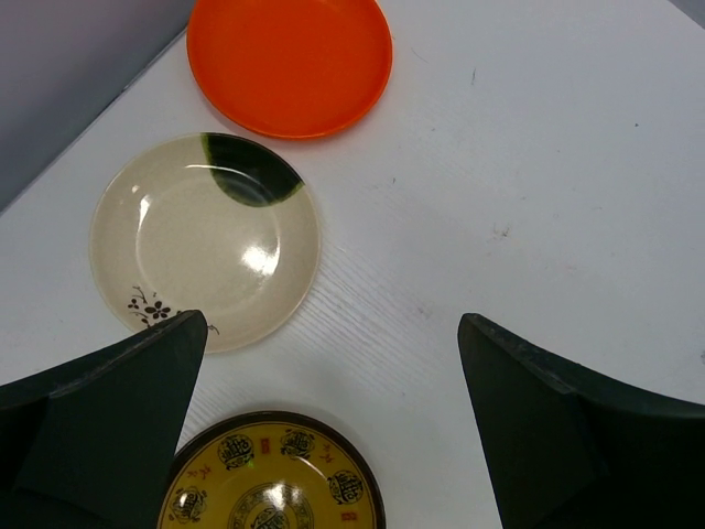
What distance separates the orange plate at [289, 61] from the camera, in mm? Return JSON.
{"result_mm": 326}
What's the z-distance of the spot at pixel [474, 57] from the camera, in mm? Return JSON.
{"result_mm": 353}
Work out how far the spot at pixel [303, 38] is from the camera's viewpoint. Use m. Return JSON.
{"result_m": 0.331}
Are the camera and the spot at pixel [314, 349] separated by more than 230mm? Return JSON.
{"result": true}
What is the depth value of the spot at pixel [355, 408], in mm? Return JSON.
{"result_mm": 296}
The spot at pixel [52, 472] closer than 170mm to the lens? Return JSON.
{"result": true}
